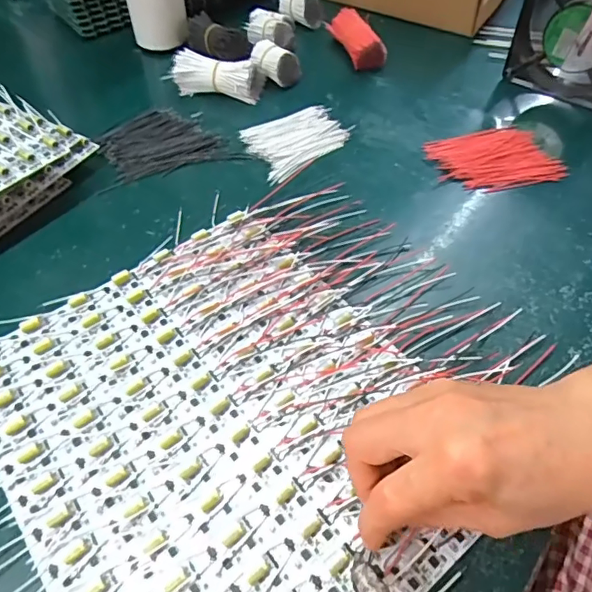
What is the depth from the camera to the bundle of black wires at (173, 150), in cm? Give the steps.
Edge pixels: (114, 184), (250, 157)
True size across the line of sight ≈ 13.4 cm
Size in the image = √((250 − 114)² + (184 − 157)²) = 139 px
Focal length ≈ 500 px
Depth = focal length × true size / size in the image = 500 × 13.4 / 139 = 48.2 cm
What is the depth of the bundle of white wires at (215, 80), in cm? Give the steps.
Edge pixels: (171, 69), (263, 86)
True size across the line of sight ≈ 9.9 cm
Size in the image = √((263 − 171)² + (86 − 69)²) = 94 px
Depth = focal length × true size / size in the image = 500 × 9.9 / 94 = 52.7 cm
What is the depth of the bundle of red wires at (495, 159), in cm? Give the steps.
Edge pixels: (423, 146), (567, 175)
True size across the line of sight ≈ 13.4 cm
Size in the image = √((567 − 423)² + (175 − 146)²) = 147 px
Depth = focal length × true size / size in the image = 500 × 13.4 / 147 = 45.6 cm
